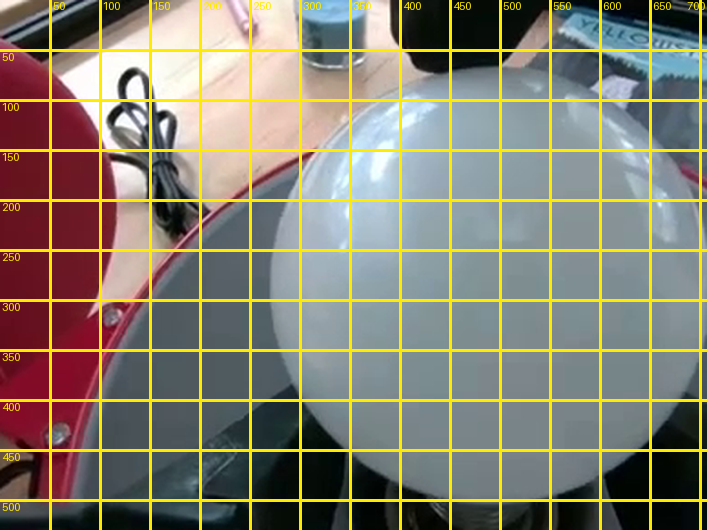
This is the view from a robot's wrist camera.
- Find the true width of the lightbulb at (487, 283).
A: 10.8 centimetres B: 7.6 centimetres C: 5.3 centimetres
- C
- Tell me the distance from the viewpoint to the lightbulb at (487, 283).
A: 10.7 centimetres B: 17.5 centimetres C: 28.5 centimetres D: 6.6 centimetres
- D
